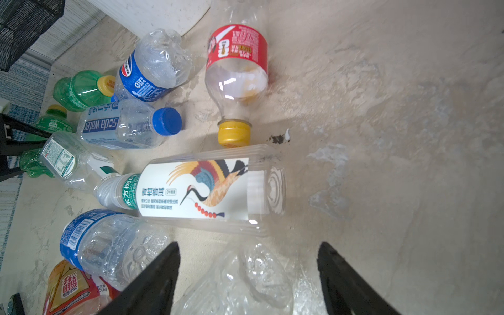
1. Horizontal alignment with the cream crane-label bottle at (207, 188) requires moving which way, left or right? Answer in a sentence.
To reach the cream crane-label bottle at (207, 188), the hand has to go left.
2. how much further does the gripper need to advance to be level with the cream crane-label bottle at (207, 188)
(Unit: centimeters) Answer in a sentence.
Looking down the gripper's axis, the fingertips are behind the cream crane-label bottle at (207, 188) by 4.1 cm.
